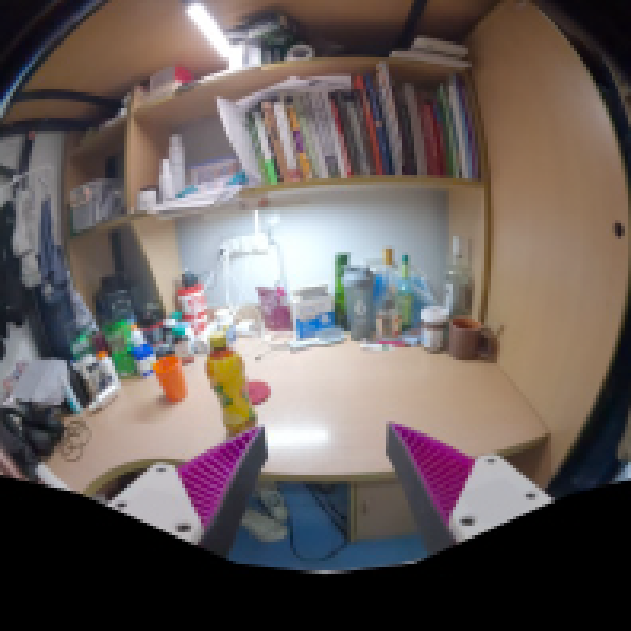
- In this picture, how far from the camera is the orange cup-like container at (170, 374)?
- Around 57.4 cm.
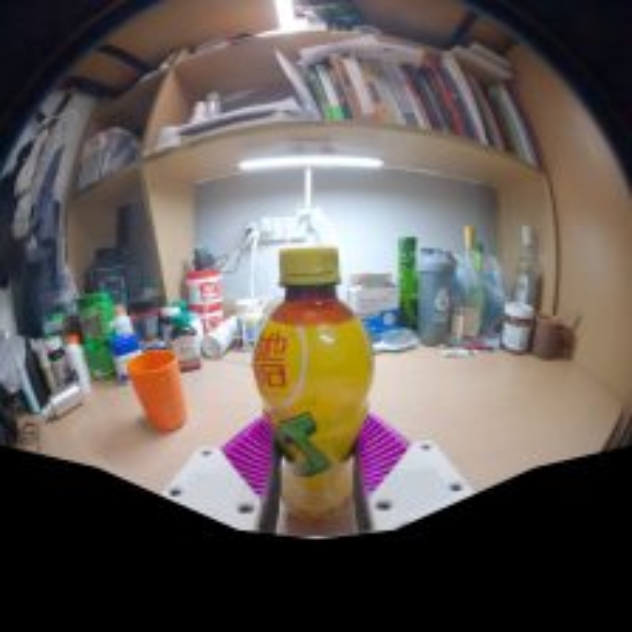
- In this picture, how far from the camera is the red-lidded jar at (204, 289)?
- Around 58.0 cm.
